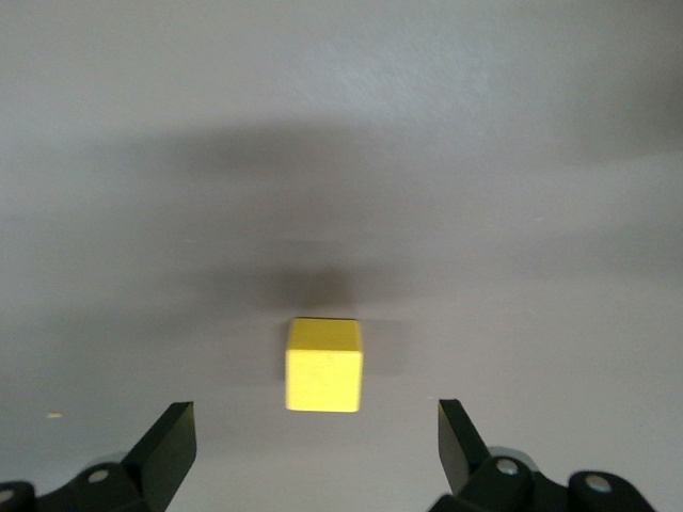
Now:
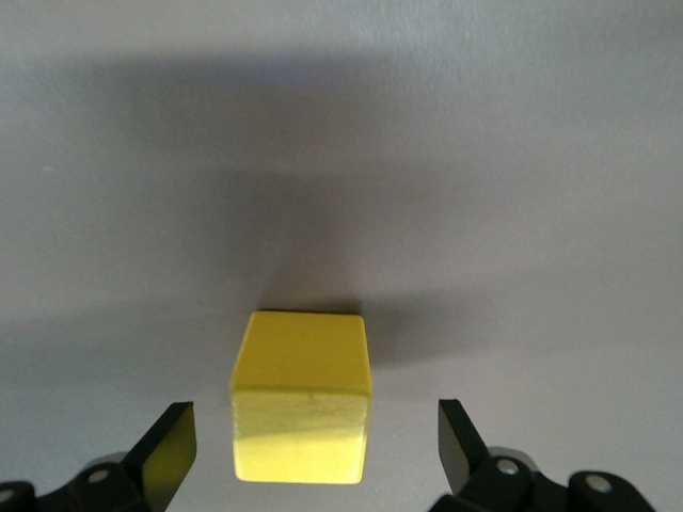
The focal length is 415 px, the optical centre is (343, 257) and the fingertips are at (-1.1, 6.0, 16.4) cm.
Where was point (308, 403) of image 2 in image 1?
[327, 361]
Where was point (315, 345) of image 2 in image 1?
[330, 333]
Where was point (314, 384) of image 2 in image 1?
[330, 348]
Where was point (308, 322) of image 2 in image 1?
[326, 322]
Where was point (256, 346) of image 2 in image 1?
[297, 332]
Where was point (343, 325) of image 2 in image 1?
[346, 324]
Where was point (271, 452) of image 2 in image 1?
[306, 391]
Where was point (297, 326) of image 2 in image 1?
[319, 324]
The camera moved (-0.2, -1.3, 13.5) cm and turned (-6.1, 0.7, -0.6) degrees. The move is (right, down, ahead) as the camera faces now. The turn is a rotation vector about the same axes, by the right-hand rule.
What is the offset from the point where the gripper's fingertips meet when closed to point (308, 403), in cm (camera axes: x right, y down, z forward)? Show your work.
Match in image 1: (327, 361)
Lens distortion: small
Corrected for the turn = (327, 361) rotated by (6.1, -0.7, 0.6) degrees = (321, 315)
Disparity in y = 315 - 403 = -88 px
Pixels from centre = 315 - 257 = 58 px
Depth = (focal length · move down - pixels from centre · move ahead) / disparity = (415 · (-1.3) - 58 · 13.5) / (-88) = (-539.5 - 783) / (-88) = -1322.5 / (-88) = 15.0 cm
Right of the camera = (x - centre x) · depth / focal length = (308 - 343) · 15.0 / 415 = -1.3 cm
Down from the camera = (y - centre y) · depth / focal length = (403 - 257) · 15.0 / 415 = 5.3 cm
Offset = (right, down, depth) - fingertips = (-1.3, 5.3, 15.0) - (-1.1, 6.0, 16.4) = (-0.2, -0.7, -1.4) cm
Between the fingers? yes
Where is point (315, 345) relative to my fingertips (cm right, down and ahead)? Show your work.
Match in image 1: (330, 333)
Lens distortion: small
Corrected for the turn = (330, 333) rotated by (6.1, -0.7, 0.6) degrees = (325, 288)
Disparity in y = 288 - 345 = -57 px
Pixels from centre = 288 - 257 = 31 px
Depth = (focal length · move down - pixels from centre · move ahead) / disparity = (415 · (-1.3) - 31 · 13.5) / (-57) = (-539.5 - 418.5) / (-57) = -958 / (-57) = 16.8 cm
Right of the camera = (x - centre x) · depth / focal length = (315 - 343) · 16.8 / 415 = -1.1 cm
Down from the camera = (y - centre y) · depth / focal length = (345 - 257) · 16.8 / 415 = 3.6 cm
Offset = (right, down, depth) - fingertips = (-1.1, 3.6, 16.8) - (-1.1, 6.0, 16.4) = (0.0, -2.4, 0.4) cm
Between the fingers? no
